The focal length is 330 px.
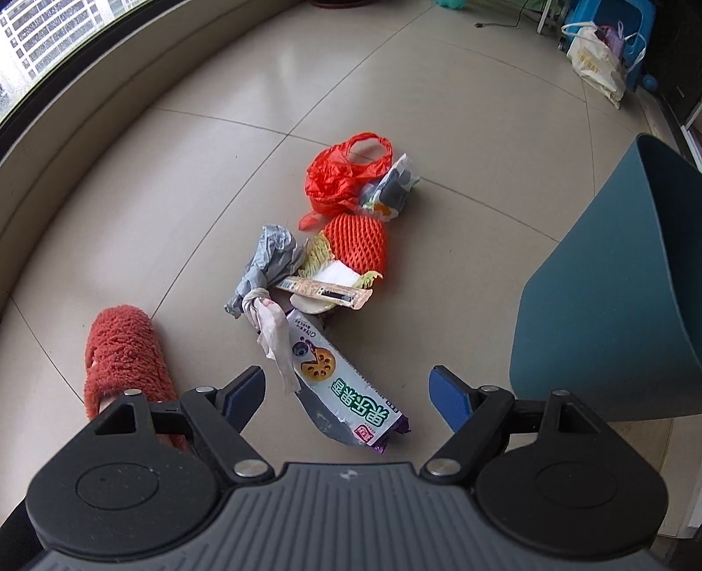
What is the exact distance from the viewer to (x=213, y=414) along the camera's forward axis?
79mm

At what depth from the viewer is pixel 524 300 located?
0.387m

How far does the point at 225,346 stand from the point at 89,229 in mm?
412

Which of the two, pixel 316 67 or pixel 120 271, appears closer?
pixel 120 271

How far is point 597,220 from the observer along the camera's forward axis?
217 mm

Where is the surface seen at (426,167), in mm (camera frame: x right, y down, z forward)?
(126, -204, 502)

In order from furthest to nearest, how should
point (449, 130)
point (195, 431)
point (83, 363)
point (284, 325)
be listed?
point (449, 130), point (83, 363), point (284, 325), point (195, 431)

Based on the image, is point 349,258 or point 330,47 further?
point 330,47

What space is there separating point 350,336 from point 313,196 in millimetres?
193

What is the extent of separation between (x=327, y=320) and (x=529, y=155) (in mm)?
487

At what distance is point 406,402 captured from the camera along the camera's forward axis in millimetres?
369

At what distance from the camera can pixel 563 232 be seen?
45.1 cm

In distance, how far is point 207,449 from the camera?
0.066 metres

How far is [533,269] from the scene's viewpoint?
1.403ft

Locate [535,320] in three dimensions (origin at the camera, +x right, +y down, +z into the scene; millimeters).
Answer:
(210, 33, 327)

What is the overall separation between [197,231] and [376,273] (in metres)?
0.299

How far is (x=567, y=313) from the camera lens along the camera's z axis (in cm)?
24.9

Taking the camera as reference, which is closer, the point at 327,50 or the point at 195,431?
the point at 195,431

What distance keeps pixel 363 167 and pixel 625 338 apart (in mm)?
417

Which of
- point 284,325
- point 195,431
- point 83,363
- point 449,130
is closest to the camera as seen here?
point 195,431

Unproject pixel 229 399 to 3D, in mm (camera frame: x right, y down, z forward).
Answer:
(-40, 35, 98)

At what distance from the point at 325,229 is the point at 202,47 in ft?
2.460

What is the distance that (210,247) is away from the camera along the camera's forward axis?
1.499 ft
